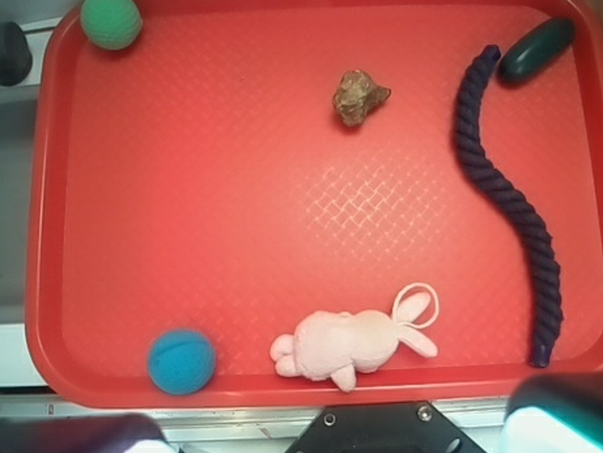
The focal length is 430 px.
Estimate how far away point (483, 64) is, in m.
0.30
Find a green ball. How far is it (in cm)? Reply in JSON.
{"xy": [111, 17], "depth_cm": 28.6}
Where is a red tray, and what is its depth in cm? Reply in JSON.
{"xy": [46, 207], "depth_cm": 28.5}
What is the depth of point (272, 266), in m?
0.29
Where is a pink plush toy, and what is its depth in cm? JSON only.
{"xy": [348, 344], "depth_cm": 25.5}
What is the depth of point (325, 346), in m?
0.25
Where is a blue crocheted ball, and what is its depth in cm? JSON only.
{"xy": [182, 360], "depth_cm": 25.3}
